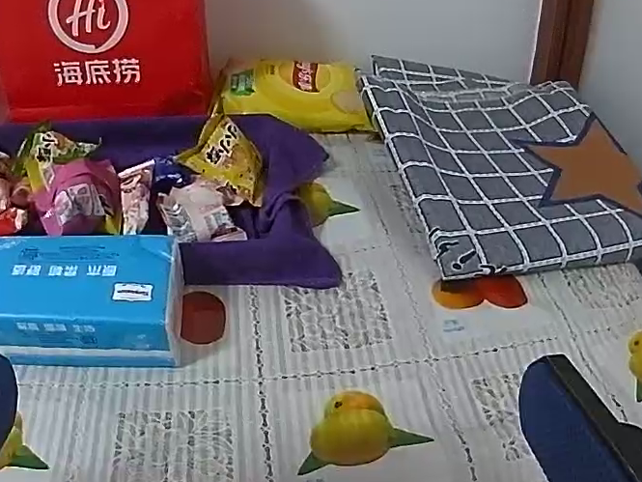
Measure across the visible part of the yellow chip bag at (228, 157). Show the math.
True size: about 6.9 cm
Edge pixels: (200, 135), (260, 183)
Apparent size = sqrt((260 - 200)^2 + (183 - 135)^2) = 77 px
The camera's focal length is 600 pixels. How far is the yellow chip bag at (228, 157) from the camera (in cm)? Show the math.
Depth = focal length * true size / apparent size = 600 * 6.9 / 77 = 53.8 cm
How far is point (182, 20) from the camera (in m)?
0.56
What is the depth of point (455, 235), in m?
0.47
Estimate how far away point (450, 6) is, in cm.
71.6
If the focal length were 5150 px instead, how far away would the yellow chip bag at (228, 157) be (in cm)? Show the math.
Depth = focal length * true size / apparent size = 5150 * 6.9 / 77 = 461.5 cm
